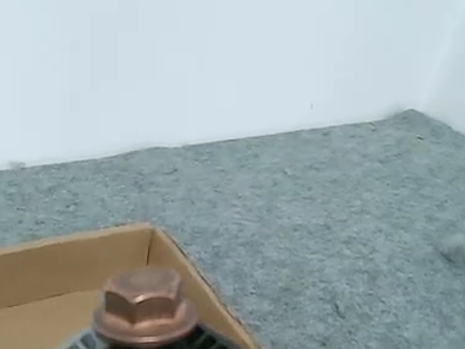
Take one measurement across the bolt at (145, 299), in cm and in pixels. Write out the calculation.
Physical size ≈ 1.7 cm
Endpoints: (145, 267), (145, 344)
Size in pixels = 344 − 267 = 77 px
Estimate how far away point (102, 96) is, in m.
0.45
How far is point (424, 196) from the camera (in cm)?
53.1
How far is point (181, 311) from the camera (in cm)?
11.4
